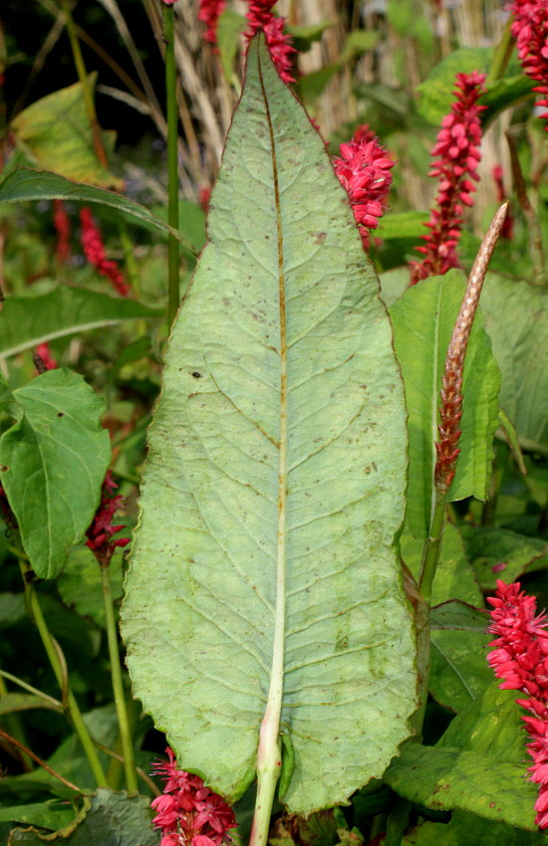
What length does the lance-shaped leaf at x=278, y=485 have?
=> 7.6 in
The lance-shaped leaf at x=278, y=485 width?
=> 2.6 in
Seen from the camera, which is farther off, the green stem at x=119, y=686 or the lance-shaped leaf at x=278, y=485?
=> the green stem
